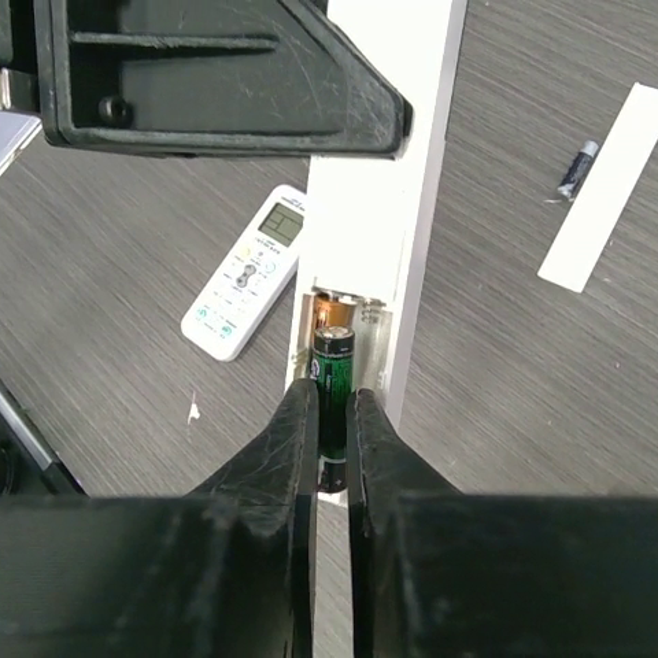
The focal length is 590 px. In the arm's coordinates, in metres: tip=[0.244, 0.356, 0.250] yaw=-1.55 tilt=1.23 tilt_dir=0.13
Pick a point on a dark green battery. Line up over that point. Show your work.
Dark green battery: pixel (332, 368)
Where the gripper would land: (454, 478)
Gap right in the image ~ 0.003 m
Gap up in the image ~ 0.005 m
Image right, in the arm's axes = (cos(yaw), sin(yaw)) = (cos(-1.55), sin(-1.55)) = (0.021, -1.000)
Image up, in the arm's axes = (-sin(yaw), cos(yaw)) = (1.000, 0.021)
Move = gap right * image right + gap up * image up = 0.003 * (0.021, -1.000) + 0.005 * (1.000, 0.021) = (0.005, -0.003) m
Goal = tip + move = (0.244, 0.356) + (0.005, -0.003) = (0.249, 0.353) m
Distance to move = sqrt(0.005**2 + (-0.003)**2) = 0.006 m
Lined up before moving (within 0.02 m)? 0.006 < 0.02, so yes
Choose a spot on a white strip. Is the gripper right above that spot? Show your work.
White strip: pixel (609, 185)
Where the gripper would land: (454, 478)
Gap right in the image ~ 0.110 m
Gap up in the image ~ 0.182 m
Image right, in the arm's axes = (cos(yaw), sin(yaw)) = (cos(-1.55), sin(-1.55)) = (0.021, -1.000)
Image up, in the arm's axes = (-sin(yaw), cos(yaw)) = (1.000, 0.021)
Move = gap right * image right + gap up * image up = 0.110 * (0.021, -1.000) + 0.182 * (1.000, 0.021) = (0.184, -0.106) m
Goal = tip + move = (0.244, 0.356) + (0.184, -0.106) = (0.428, 0.250) m
Distance to move = sqrt(0.184**2 + (-0.106)**2) = 0.212 m
Lined up (within 0.02 m)? 0.212 >= 0.02, so no
